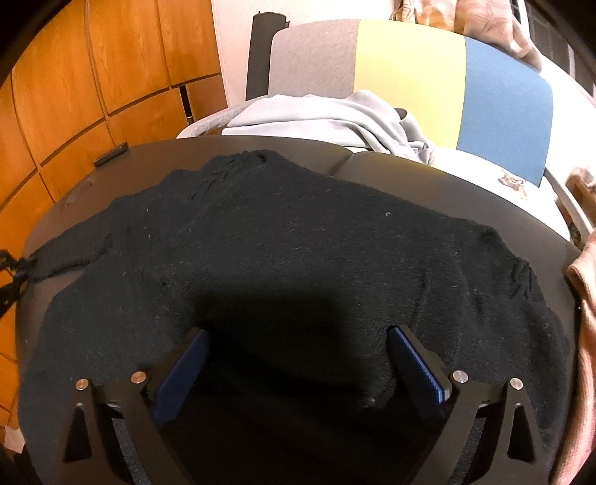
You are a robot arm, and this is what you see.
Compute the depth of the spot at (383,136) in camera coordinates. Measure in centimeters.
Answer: 50.7 cm.
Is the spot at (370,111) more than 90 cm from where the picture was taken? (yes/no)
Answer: No.
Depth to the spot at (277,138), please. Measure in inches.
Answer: 13.7 in.
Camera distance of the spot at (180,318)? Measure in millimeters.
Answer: 119 mm.
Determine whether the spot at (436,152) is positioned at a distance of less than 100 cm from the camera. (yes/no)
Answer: Yes.
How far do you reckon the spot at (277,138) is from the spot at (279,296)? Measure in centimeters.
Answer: 32.3 cm.
